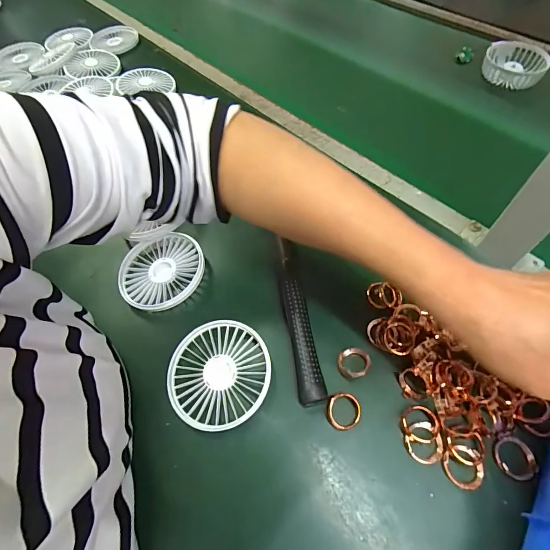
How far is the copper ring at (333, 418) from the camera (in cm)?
28.2
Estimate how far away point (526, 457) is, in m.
0.260
